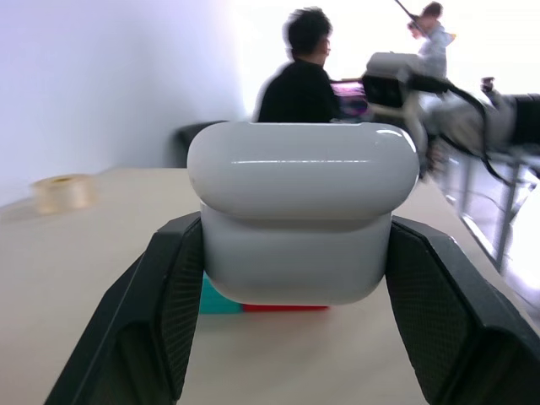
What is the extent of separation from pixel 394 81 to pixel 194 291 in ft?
0.93

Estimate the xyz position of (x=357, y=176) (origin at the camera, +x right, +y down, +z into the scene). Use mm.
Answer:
(20, -6, 75)

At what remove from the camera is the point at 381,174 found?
75 millimetres

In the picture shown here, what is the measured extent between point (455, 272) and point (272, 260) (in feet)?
0.13

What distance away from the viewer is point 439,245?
0.246ft

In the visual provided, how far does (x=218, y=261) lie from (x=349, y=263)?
0.03 meters

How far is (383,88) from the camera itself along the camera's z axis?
0.31 metres

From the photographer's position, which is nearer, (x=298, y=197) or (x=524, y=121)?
(x=298, y=197)

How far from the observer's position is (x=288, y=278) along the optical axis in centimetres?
8.6

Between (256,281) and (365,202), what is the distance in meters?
0.03

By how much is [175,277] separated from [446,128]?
1.196 ft

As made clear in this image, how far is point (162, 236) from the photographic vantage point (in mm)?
79

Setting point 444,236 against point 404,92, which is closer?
point 444,236

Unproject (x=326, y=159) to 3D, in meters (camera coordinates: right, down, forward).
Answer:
(0.013, -0.010, 0.076)

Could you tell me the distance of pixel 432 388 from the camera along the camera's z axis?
68 mm

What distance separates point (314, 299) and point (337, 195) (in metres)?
0.03

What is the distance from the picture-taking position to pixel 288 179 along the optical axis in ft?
0.25

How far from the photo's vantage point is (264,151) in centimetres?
7.6

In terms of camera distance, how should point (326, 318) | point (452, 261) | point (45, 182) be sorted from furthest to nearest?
point (45, 182)
point (326, 318)
point (452, 261)

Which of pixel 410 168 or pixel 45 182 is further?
pixel 45 182

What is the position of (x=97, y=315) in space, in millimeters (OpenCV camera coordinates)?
(-32, 21, 62)

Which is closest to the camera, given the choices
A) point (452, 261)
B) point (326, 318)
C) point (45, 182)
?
point (452, 261)

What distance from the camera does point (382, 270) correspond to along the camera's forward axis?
0.09 metres
